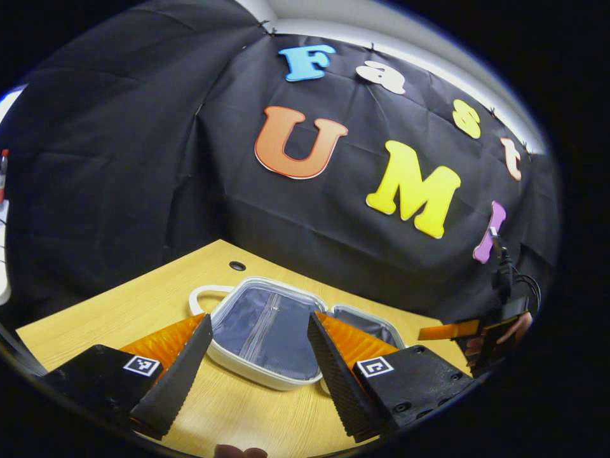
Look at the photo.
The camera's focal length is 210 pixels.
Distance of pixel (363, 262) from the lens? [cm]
68.8
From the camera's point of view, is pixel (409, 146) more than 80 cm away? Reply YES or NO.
NO
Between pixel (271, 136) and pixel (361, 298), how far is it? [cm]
73.3
